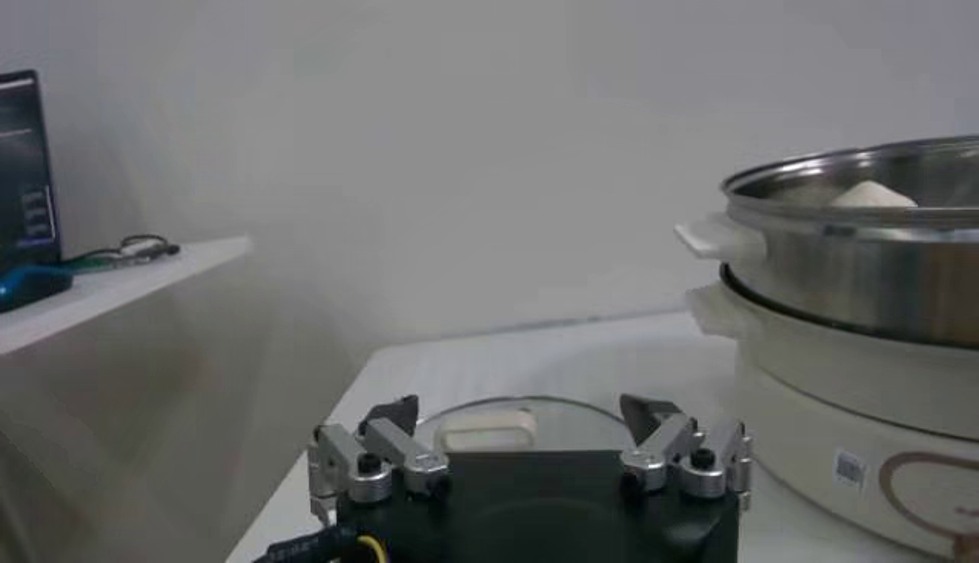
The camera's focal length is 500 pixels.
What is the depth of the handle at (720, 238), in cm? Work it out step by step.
Real size: about 5.6 cm
Opposite edges: (681, 238), (764, 238)
Apparent size = 764 - 681 = 83 px
Distance = focal length * real size / apparent size = 500 * 5.6 / 83 = 33.7 cm
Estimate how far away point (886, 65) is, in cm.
61.7
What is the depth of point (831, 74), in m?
0.623
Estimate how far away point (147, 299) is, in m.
0.788
